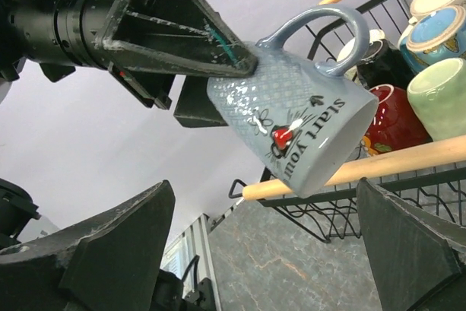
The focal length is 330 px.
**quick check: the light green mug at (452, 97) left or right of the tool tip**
right

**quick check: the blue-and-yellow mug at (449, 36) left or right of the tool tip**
right

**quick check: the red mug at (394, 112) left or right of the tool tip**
right

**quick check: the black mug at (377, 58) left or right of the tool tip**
right

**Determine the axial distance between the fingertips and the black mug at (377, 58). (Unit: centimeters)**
35.8 centimeters

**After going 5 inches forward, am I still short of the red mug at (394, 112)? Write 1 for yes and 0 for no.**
1

